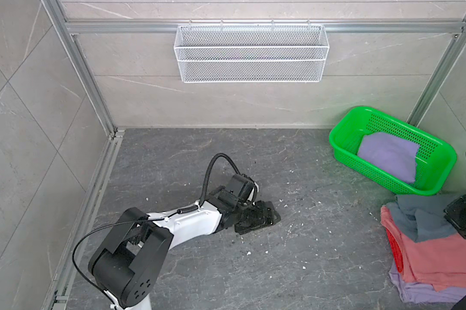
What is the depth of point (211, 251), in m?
0.917
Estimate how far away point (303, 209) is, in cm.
100.5
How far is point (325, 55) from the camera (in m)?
0.884
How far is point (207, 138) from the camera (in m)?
1.196
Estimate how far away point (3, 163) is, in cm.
73.8
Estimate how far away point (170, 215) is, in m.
0.546
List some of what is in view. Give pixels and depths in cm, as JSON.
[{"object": "purple t shirt in basket", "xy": [395, 157], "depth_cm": 110.7}, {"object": "white wire mesh shelf", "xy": [200, 50], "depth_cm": 92.0}]
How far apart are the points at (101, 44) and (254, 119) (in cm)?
58.4
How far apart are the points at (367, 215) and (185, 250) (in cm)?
57.1
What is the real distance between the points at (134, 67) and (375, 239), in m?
0.944
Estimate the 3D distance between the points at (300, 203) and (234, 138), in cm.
36.0
